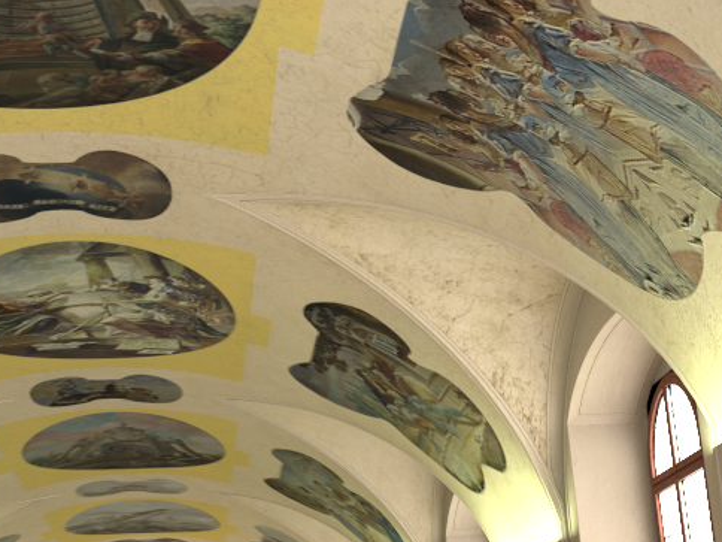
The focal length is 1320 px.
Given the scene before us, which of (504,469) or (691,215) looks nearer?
(691,215)

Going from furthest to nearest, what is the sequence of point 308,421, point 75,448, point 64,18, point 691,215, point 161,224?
1. point 75,448
2. point 308,421
3. point 161,224
4. point 64,18
5. point 691,215

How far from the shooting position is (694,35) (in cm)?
838

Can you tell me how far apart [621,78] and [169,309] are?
928 centimetres

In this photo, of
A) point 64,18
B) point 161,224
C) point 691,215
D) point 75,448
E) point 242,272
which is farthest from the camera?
point 75,448

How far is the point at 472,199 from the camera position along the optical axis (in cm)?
1183

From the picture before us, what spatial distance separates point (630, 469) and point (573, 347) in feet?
5.14

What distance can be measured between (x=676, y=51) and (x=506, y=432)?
302 inches

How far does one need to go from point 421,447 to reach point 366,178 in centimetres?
703

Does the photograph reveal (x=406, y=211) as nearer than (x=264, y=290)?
Yes

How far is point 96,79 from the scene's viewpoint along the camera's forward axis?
11551 mm

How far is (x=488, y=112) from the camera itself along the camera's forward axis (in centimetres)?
1049

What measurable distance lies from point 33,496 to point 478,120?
1925 cm

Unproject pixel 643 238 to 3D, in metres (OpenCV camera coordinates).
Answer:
(2.17, -0.25, 10.43)

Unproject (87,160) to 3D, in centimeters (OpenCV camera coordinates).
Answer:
(-272, -110, 1306)

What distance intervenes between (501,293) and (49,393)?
9.02 meters

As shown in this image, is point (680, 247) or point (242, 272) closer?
point (680, 247)

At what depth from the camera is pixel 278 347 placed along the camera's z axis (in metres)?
17.9

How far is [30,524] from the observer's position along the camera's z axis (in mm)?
29641

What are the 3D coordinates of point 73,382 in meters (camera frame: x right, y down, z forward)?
(-4.49, 1.74, 20.38)

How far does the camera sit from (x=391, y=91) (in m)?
10.9

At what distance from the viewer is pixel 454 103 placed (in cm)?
1062

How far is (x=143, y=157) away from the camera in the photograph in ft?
42.6
